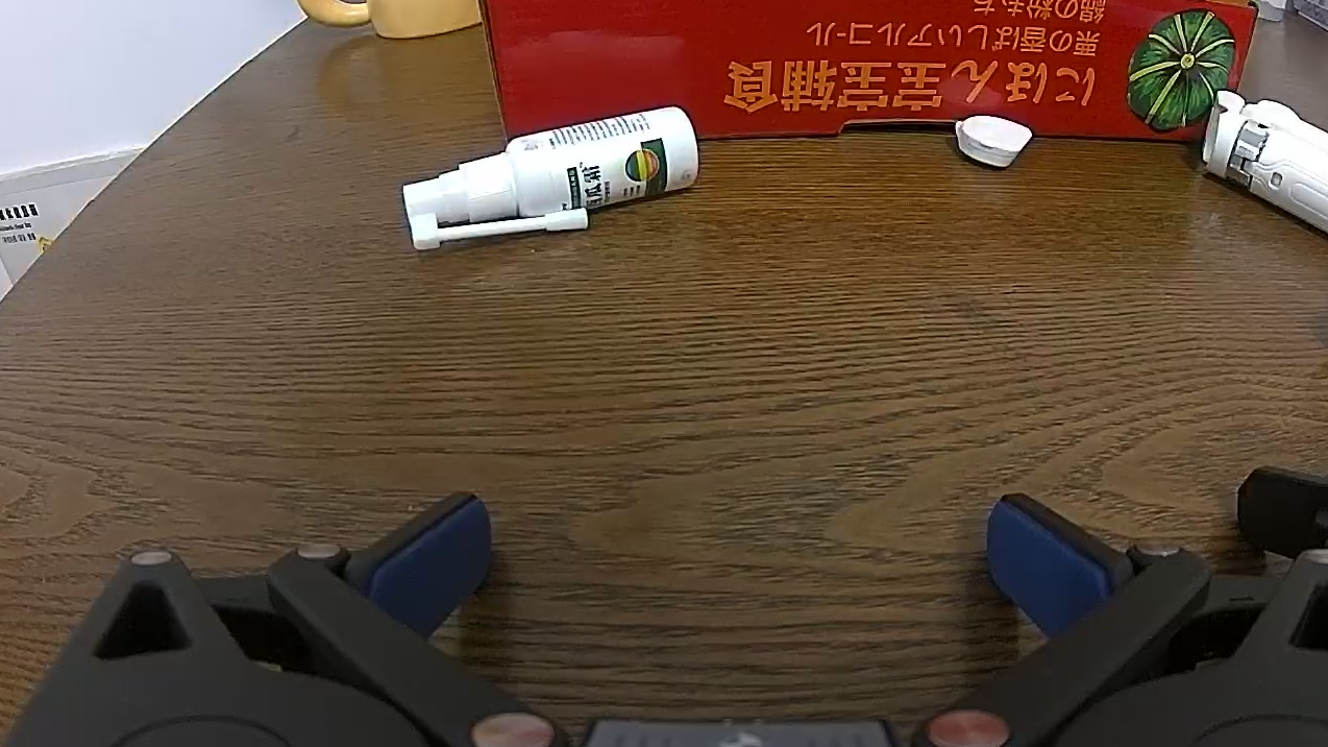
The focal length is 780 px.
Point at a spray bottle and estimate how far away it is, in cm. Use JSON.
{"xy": [555, 178], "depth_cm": 23.8}
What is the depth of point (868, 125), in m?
0.314
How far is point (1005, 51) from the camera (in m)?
0.283
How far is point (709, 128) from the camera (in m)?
0.296
